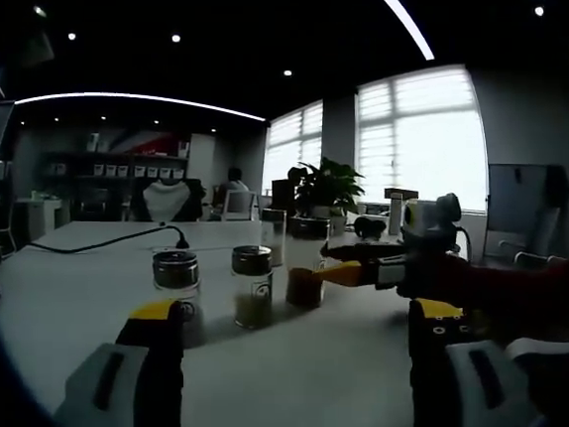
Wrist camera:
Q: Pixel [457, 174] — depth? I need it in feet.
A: ~5.1 feet
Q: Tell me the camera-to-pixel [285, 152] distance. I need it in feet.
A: ~12.7 feet
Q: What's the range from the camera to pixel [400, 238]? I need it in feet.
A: ~2.9 feet
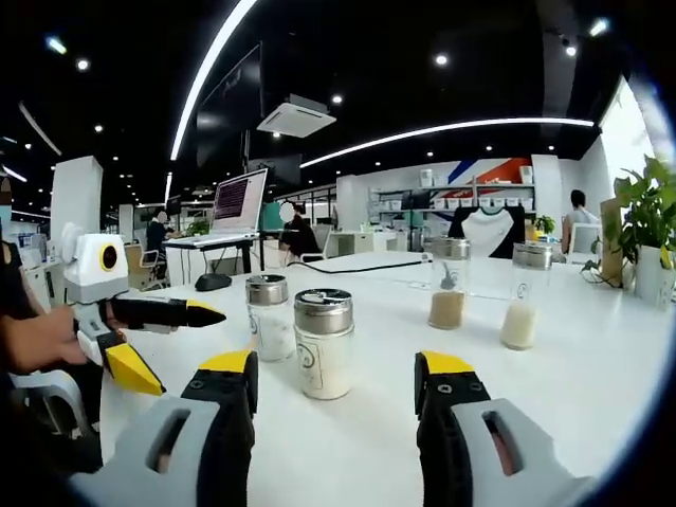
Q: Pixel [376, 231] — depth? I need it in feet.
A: ~12.6 feet
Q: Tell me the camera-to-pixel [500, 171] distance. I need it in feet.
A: ~12.1 feet
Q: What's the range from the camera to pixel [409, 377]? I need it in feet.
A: ~0.6 feet
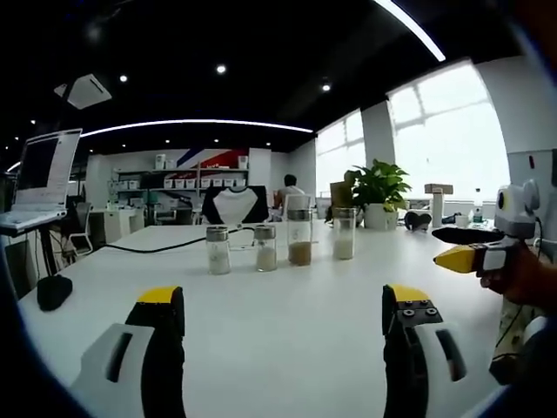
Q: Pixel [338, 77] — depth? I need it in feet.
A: ~7.7 feet
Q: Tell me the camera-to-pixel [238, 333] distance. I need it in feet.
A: ~0.5 feet
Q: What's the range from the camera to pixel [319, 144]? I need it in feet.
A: ~14.0 feet
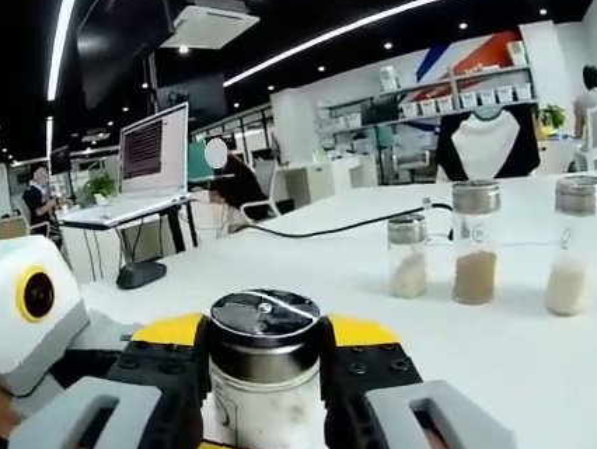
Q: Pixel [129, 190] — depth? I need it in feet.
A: ~2.6 feet
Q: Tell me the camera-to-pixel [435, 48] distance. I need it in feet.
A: ~13.8 feet
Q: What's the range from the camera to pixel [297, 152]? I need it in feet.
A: ~18.3 feet
